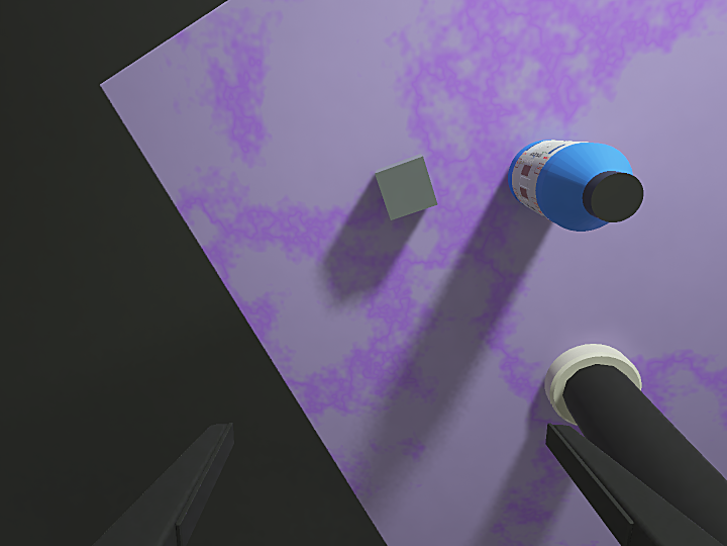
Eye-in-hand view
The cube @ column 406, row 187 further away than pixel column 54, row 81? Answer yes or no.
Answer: No
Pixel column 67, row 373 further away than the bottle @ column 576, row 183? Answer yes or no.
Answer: Yes
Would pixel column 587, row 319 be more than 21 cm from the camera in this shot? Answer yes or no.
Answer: Yes
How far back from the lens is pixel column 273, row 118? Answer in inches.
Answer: Roughly 15.5 in
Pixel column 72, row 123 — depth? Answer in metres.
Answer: Roughly 1.009 m
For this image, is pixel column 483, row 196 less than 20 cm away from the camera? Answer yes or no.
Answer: No
